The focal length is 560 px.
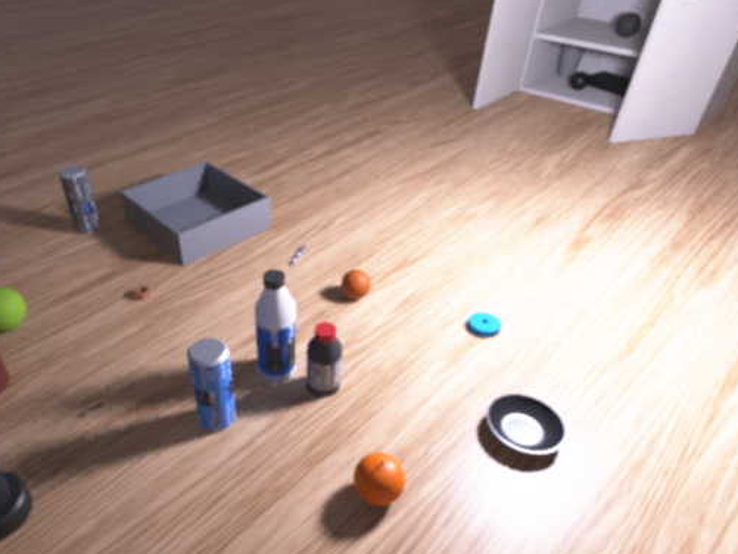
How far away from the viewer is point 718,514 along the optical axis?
28.43 inches

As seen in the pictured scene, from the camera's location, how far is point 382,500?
64.7 centimetres

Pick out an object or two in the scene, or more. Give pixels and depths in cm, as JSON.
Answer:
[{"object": "bin", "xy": [195, 207], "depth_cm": 122.8}, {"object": "bowl", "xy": [526, 423], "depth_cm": 80.4}]

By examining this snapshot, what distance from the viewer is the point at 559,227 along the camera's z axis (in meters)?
1.27

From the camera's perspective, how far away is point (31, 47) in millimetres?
2190

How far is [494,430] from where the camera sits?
0.76m

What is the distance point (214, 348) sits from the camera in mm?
683

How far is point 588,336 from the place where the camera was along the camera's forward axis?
978mm

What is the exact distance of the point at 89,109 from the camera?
1676mm
